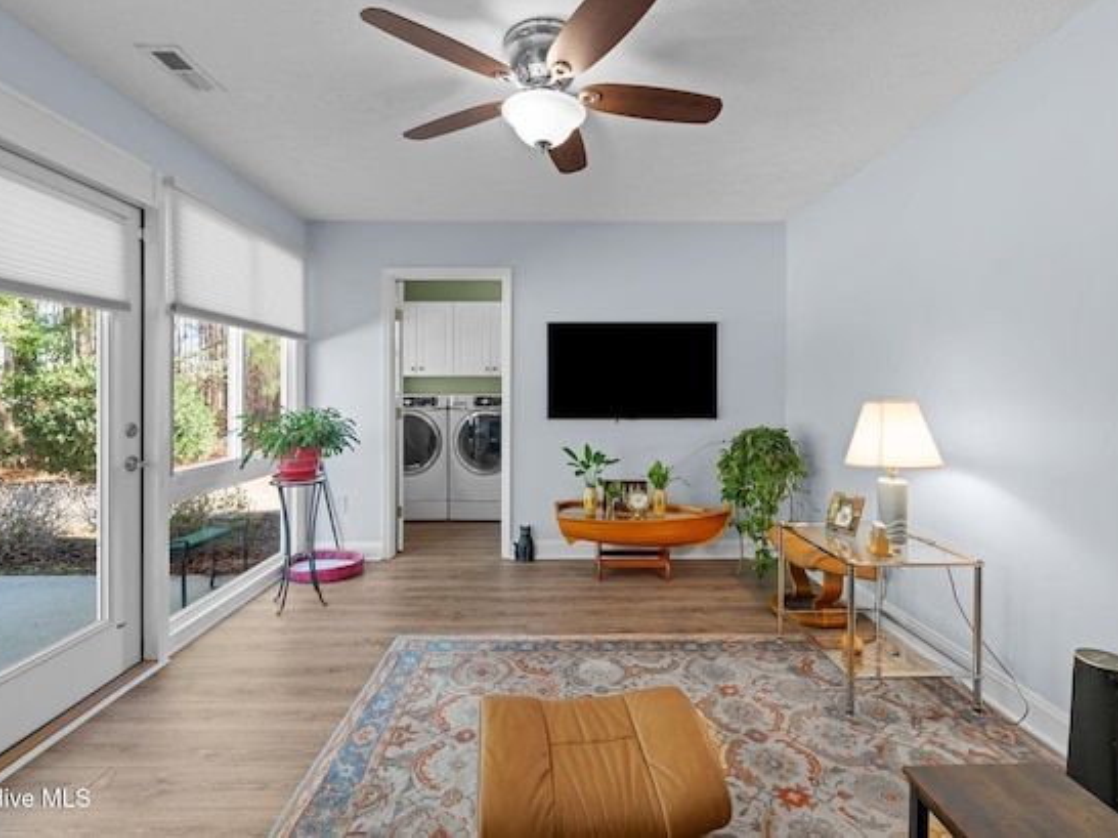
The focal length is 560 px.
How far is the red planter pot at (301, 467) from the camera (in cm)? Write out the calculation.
Edges: (277, 465), (320, 465)
True size ≈ 24.9 cm
Size in the image = 320 - 277 = 43 px
Distance = focal length × true size / size in the image = 560 × 24.9 / 43 = 324.3 cm
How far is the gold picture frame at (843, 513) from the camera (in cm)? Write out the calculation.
Edges: (848, 493), (840, 534)
True size ≈ 19.7 cm
Size in the image = √((848 - 840)² + (534 - 493)²) = 42 px
Distance = focal length × true size / size in the image = 560 × 19.7 / 42 = 262.7 cm
